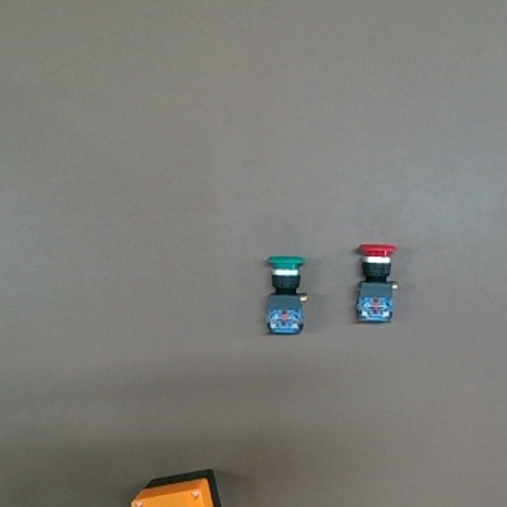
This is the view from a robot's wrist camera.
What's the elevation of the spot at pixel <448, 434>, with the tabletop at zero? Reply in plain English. Its height is 0.000 meters.
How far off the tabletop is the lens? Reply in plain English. It's 0.620 meters up.
